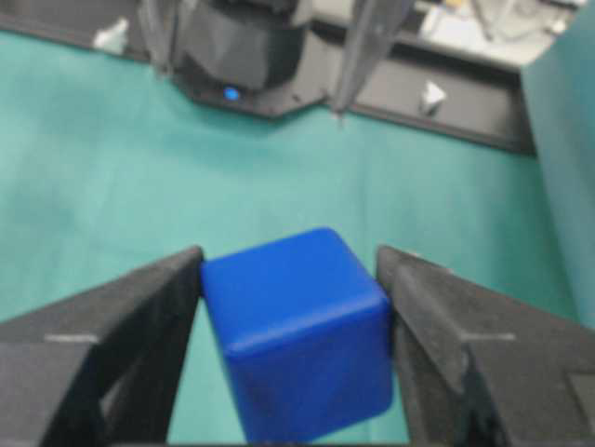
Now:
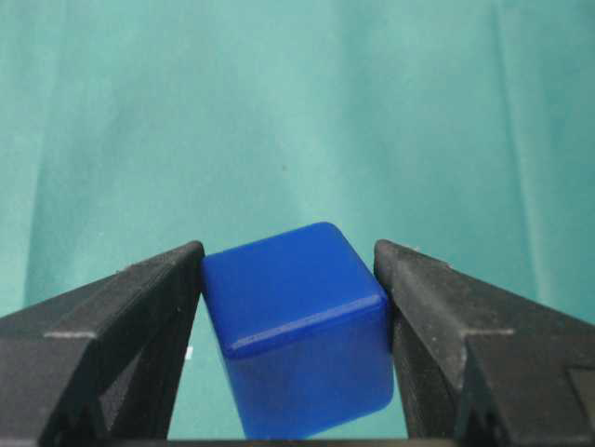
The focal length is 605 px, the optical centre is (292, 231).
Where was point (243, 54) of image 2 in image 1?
hidden
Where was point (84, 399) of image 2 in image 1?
on the gripper
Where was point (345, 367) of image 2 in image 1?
moved
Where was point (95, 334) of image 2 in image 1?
on the gripper
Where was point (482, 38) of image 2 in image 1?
hidden
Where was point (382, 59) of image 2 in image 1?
hidden
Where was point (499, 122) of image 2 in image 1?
hidden
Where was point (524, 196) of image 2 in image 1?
hidden
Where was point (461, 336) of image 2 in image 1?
on the gripper
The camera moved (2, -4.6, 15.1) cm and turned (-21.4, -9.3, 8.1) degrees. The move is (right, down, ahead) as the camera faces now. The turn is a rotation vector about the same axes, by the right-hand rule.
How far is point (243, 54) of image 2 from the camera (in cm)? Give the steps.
Same point in image 1: hidden, so can't triangulate
Depth ≈ 31.9 cm
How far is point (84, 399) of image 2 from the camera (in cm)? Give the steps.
Same point in image 1: it moves with the camera, so can't triangulate
Depth ≈ 8.5 cm
